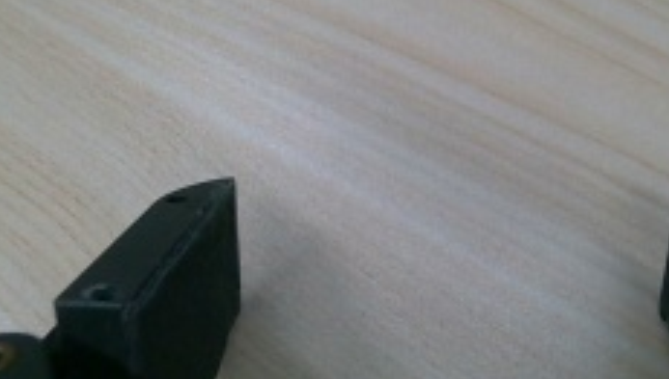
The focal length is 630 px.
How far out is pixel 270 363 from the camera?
10.3 cm

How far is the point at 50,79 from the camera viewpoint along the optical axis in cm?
13.4

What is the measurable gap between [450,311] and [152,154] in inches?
2.49

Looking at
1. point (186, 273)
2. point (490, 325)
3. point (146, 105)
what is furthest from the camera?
point (146, 105)

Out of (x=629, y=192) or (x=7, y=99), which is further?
(x=7, y=99)

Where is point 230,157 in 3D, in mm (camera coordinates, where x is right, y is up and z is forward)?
(-19, 6, 122)

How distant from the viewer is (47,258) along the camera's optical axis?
11.5cm

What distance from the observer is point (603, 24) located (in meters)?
0.131

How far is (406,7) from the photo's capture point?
0.138m

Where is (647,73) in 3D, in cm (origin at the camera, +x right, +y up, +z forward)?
(6.5, 2.4, 12.4)

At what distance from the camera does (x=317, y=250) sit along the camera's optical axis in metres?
0.112

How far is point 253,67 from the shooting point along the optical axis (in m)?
0.132

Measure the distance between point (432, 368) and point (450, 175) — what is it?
1.42 inches

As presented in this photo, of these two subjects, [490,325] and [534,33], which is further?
[534,33]

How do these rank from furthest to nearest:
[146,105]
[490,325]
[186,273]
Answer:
[146,105] → [490,325] → [186,273]

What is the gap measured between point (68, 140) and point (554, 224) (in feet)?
0.307

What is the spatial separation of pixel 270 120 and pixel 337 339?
46 millimetres

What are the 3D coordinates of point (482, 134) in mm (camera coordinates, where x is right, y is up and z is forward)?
(29, 11, 120)

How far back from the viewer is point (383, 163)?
11.9cm

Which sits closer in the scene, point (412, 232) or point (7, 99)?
point (412, 232)

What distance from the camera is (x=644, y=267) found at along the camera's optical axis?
105mm

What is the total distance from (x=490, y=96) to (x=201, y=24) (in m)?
0.064

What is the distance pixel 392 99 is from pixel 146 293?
7.4 cm
